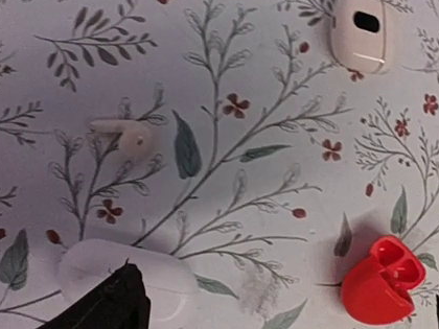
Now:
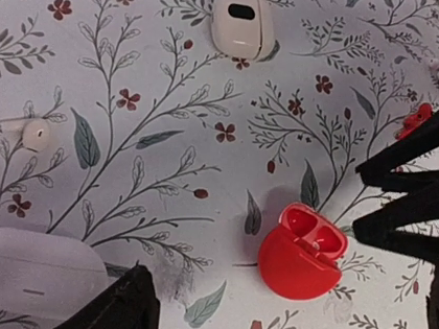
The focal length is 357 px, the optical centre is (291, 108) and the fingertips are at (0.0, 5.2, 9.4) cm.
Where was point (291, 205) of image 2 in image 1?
[384, 236]
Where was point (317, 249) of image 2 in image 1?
[396, 278]
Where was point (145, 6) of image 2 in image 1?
out of view
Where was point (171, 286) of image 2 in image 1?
[256, 300]
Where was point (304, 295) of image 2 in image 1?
[376, 320]
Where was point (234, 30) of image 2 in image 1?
[357, 43]
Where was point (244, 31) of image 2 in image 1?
[368, 45]
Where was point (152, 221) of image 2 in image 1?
[247, 238]
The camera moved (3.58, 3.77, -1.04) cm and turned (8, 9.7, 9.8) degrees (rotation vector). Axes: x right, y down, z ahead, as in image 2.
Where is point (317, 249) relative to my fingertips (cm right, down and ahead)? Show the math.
Same point in image 1: (396, 278)
Lens distortion: too large to triangulate
Depth ≈ 19.3 cm
Right of the camera ≈ 1.5 cm
Down from the camera ≈ 8.0 cm
From the fingertips = (right, down, depth) − fingertips = (1.5, 8.0, 19.3) − (0.0, 5.2, 9.4) = (1.5, 2.8, 9.9) cm
Is that point where the fingertips would close? no
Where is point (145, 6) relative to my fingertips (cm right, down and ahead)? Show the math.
Same point in image 1: out of view, so can't triangulate
Depth ≈ 22.3 cm
Right of the camera ≈ -9.9 cm
Down from the camera ≈ -6.9 cm
From the fingertips = (right, down, depth) − fingertips = (-9.9, -6.9, 22.3) − (0.0, 5.2, 9.4) = (-9.9, -12.1, 12.9) cm
Is that point where the fingertips would close? no
